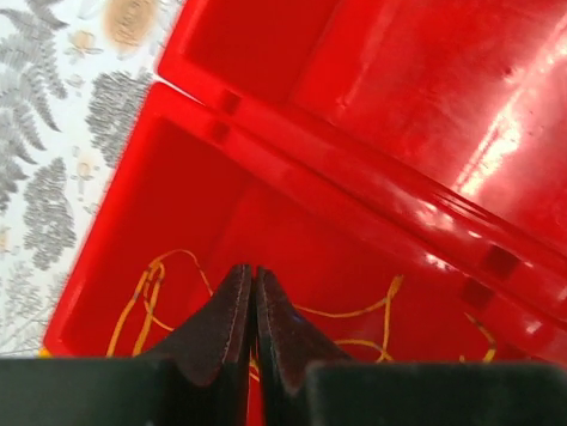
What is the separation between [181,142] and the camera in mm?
174

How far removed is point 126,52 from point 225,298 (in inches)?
8.28

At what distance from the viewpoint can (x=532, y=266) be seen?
0.366ft

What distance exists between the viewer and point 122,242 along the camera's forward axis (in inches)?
7.08

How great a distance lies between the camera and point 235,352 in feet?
0.26

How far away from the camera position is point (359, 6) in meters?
0.20

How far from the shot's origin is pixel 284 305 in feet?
0.35

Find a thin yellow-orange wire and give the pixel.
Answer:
(339, 314)

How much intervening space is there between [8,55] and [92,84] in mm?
89

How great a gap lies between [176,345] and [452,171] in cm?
14.5

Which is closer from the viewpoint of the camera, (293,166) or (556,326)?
(556,326)

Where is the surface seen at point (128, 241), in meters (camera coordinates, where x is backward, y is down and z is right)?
(-0.182, 0.011, -0.061)

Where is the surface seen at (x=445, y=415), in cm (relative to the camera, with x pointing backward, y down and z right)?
(-3.2, 1.4, 1.1)

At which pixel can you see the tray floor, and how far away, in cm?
(412, 90), 19.7 cm

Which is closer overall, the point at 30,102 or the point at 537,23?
the point at 537,23

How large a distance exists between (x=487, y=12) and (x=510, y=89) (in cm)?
3.1

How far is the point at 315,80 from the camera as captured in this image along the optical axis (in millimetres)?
214

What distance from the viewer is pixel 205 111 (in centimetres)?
15.1

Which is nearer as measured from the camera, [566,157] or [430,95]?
[566,157]
